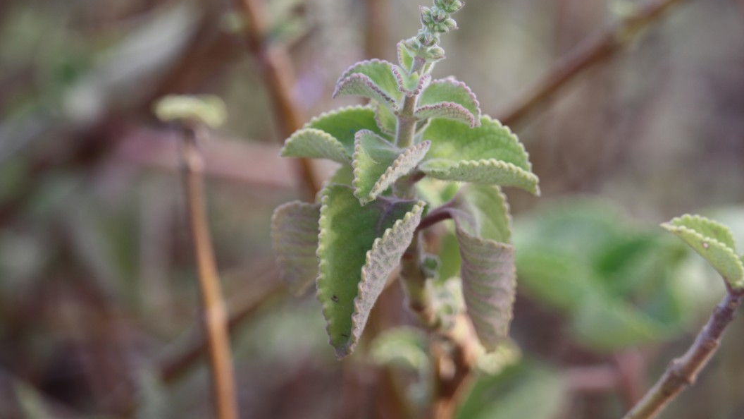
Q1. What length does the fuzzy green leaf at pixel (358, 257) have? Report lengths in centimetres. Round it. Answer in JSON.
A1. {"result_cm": 4}

